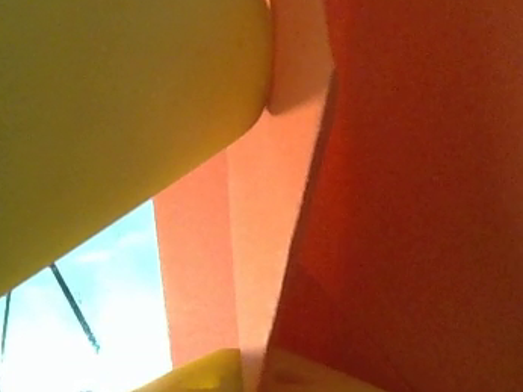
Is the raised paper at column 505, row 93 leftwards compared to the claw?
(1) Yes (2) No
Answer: (2) No
